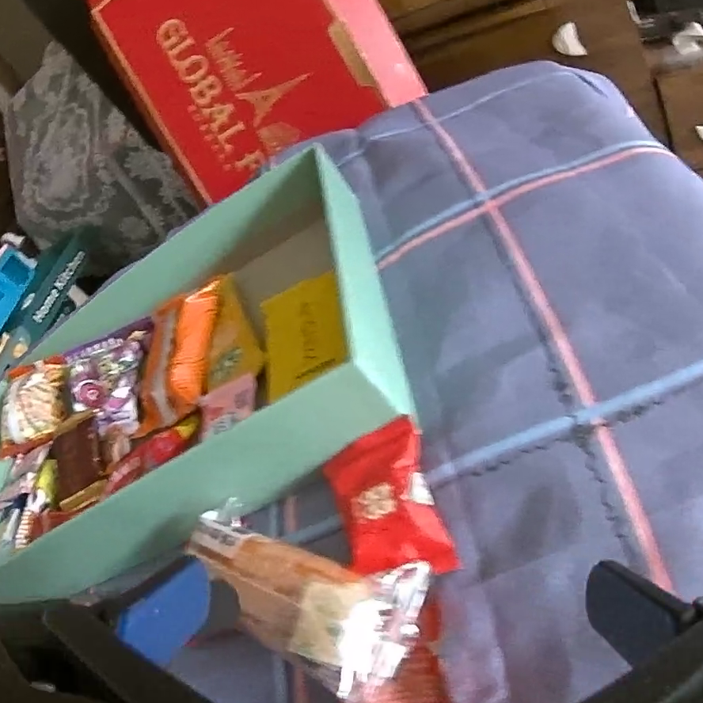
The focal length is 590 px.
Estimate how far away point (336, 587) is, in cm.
20.8
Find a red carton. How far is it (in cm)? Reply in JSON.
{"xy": [244, 29], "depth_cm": 57.2}
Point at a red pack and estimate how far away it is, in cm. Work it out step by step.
Position in the image: (389, 512)
Opposite edges: (343, 520), (430, 492)
Span in pixels = √((430 - 343)² + (520 - 492)²) = 91 px
Real span ≈ 3.8 cm
Depth = focal length × real span / span in pixels = 590 × 3.8 / 91 = 24.6 cm
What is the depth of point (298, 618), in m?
0.21
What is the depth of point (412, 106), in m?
0.50
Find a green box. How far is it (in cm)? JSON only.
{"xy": [292, 226], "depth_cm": 43.1}
